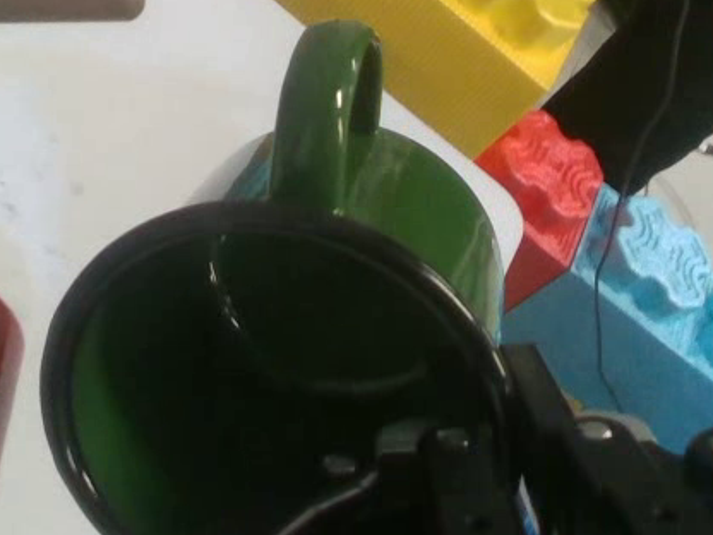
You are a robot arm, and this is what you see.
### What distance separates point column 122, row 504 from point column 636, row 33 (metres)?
1.023 m

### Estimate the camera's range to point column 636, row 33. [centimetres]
111.5 cm

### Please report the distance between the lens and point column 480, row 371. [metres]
0.163 m

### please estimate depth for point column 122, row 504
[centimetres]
19.6 cm

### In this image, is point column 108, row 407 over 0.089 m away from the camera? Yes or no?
yes

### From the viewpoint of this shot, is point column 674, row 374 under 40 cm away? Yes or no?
no

